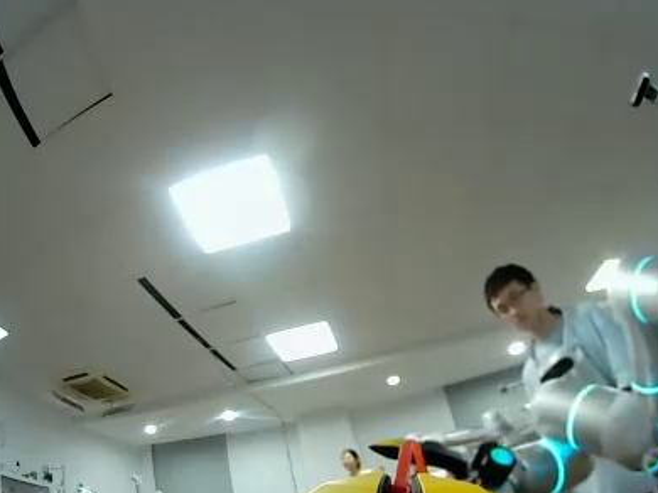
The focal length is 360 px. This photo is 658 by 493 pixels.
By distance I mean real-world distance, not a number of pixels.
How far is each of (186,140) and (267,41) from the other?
24.72 inches

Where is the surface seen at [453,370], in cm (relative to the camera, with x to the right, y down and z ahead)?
(162.7, 163.2, 432.2)

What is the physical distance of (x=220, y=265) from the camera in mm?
2419

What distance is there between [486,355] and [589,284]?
5.430 ft

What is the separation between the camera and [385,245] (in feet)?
8.39

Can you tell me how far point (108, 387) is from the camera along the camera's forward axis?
335.7 centimetres

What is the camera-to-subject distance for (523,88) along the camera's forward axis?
165.4 cm

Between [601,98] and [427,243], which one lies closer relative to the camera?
[601,98]

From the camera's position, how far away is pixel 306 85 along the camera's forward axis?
5.207 feet

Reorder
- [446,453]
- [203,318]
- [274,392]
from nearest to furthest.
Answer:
[446,453], [203,318], [274,392]

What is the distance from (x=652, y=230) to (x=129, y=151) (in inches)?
183.88

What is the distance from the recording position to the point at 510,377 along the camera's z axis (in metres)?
4.33

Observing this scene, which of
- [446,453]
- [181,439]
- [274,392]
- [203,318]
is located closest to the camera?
[446,453]

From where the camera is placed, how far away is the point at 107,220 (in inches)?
74.18

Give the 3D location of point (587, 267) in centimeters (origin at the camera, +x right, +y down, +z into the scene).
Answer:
(278.1, 11.0, 315.9)

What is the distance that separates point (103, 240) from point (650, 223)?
15.867 ft

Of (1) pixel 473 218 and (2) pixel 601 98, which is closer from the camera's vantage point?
(2) pixel 601 98

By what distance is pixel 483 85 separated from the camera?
1.64 meters

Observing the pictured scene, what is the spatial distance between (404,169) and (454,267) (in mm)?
1209

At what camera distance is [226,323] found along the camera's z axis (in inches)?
115.86

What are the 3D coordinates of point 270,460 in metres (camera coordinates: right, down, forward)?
(-0.961, 2.925, 4.382)

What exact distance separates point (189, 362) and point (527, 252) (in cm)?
340.4

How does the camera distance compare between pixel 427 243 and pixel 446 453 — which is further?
pixel 427 243
